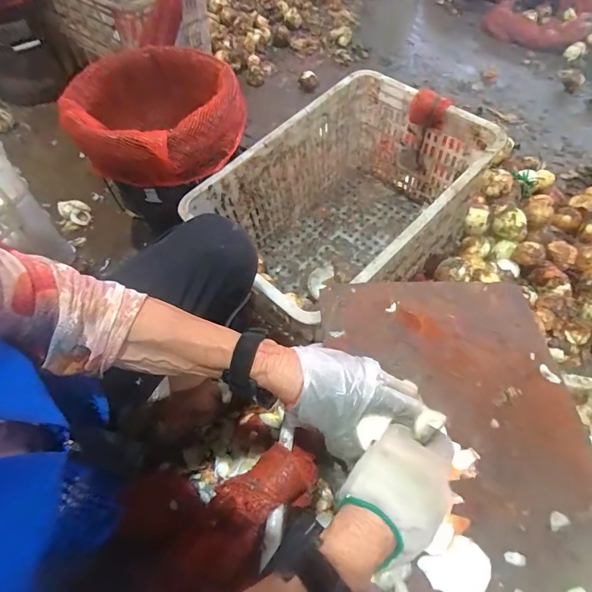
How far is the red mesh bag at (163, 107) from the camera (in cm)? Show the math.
Opposite edges: (57, 113), (245, 113)
Physical size ≈ 36.4 cm
Size in the image = 245 - 57 = 188 px
Focal length ≈ 380 px
Depth = focal length * physical size / size in the image = 380 * 36.4 / 188 = 73.6 cm
